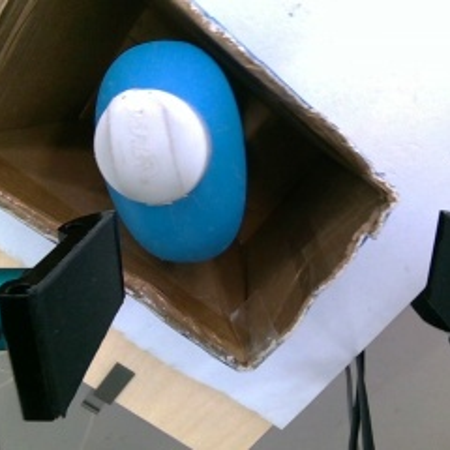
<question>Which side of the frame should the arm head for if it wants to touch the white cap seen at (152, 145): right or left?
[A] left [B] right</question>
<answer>A</answer>
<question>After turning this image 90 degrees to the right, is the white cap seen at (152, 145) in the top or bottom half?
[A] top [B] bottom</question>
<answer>A</answer>
